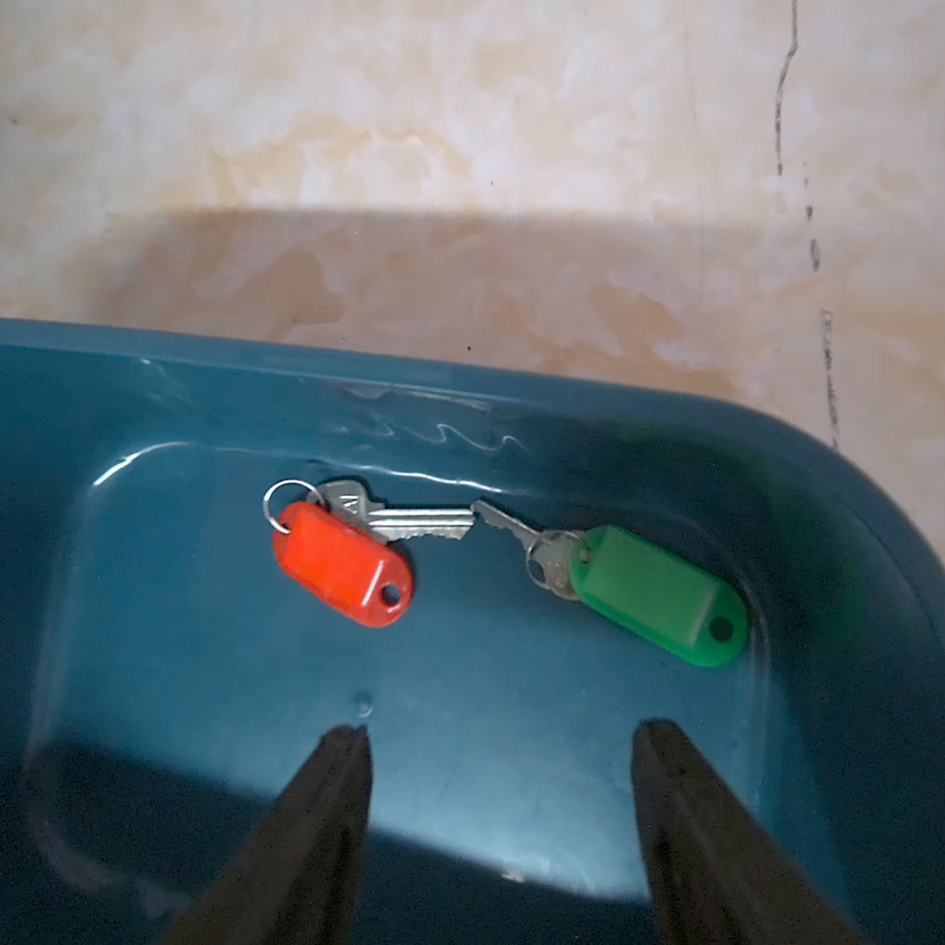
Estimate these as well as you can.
After an up-down flip of the picture, where would the red-tagged key seen at (350, 568) sit relative to the green-tagged key seen at (676, 605): left or right?
a. left
b. right
a
To separate the green-tagged key seen at (676, 605) from the gripper, is it good advice to move the green-tagged key seen at (676, 605) toward the camera image's right?
a. yes
b. no
a
